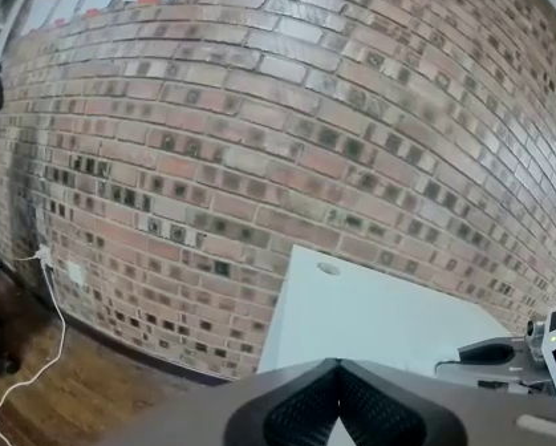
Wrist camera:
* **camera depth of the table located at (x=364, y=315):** 0.30 m
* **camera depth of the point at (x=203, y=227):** 0.56 m
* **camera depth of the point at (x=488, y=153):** 0.40 m
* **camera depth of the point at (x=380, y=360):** 0.20 m
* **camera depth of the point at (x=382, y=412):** 0.05 m
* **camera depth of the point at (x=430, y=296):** 0.45 m
